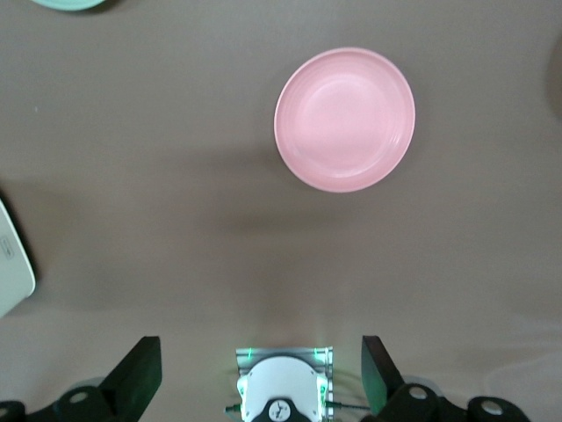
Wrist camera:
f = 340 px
Am I right that the spot at pixel (x=525, y=233) is closer to the camera than the spot at pixel (x=254, y=20), or not? Yes or no? no
What distance separates the spot at pixel (x=246, y=262) from the camera? (Unit: cm) Roughly 59.5 cm.
I want to know how far the spot at pixel (x=69, y=119) is from the camera. (Unit: cm) 50.1 cm, roughly.
Is the spot at pixel (x=293, y=328) at a shallower depth than the spot at pixel (x=445, y=165)? Yes or no? no
What's the distance to the spot at pixel (x=484, y=32) from the camera position? (Unit: cm) The spot at pixel (x=484, y=32) sits about 45.2 cm away.
